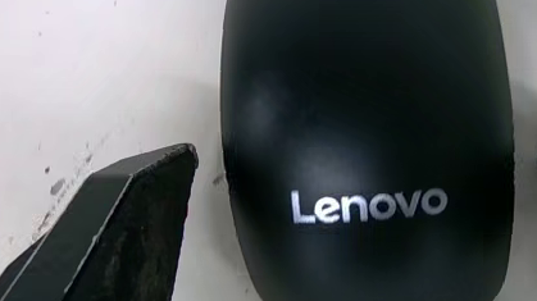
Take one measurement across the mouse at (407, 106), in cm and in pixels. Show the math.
Real size ~ 5.5 cm
Edge pixels: (221, 116), (510, 102)
Size in the image = sqrt((510 - 221)**2 + (116 - 102)**2) = 289 px
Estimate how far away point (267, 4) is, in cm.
10.0
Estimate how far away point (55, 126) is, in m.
0.120
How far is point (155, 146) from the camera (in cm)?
11.5
